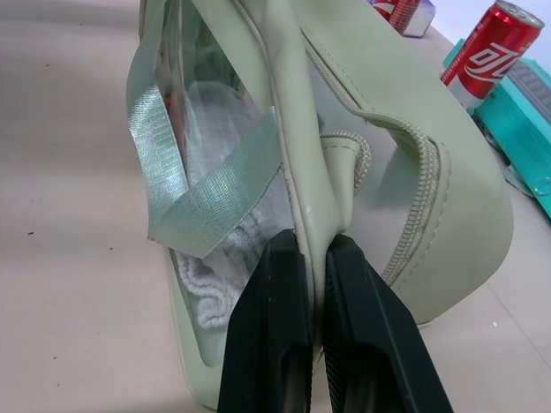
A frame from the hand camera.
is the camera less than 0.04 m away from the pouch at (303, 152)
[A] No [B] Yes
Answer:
[A] No
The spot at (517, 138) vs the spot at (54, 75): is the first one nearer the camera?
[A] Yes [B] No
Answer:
[B] No
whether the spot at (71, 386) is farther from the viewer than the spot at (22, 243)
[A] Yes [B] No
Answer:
[B] No
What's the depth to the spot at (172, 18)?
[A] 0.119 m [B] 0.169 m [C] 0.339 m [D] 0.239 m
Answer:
[B] 0.169 m
